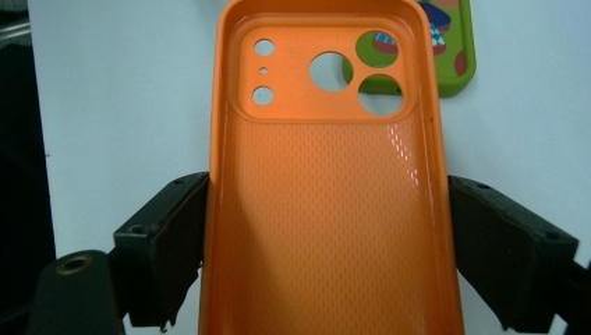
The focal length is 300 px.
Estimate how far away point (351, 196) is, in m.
0.09
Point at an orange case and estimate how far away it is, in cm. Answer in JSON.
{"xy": [329, 261], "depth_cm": 8.4}
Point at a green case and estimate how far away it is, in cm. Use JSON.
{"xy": [381, 56], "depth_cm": 17.3}
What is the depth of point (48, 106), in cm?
18.1
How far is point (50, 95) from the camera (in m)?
0.18
